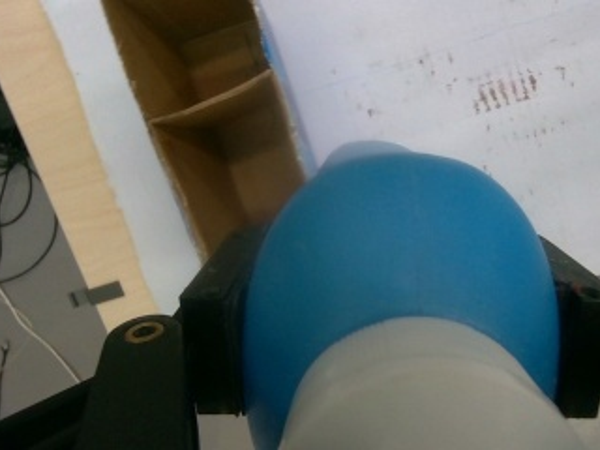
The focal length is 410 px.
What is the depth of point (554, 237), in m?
0.479
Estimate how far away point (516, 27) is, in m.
0.447
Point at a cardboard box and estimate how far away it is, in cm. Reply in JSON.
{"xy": [201, 77], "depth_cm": 44.1}
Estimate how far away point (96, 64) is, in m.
0.448
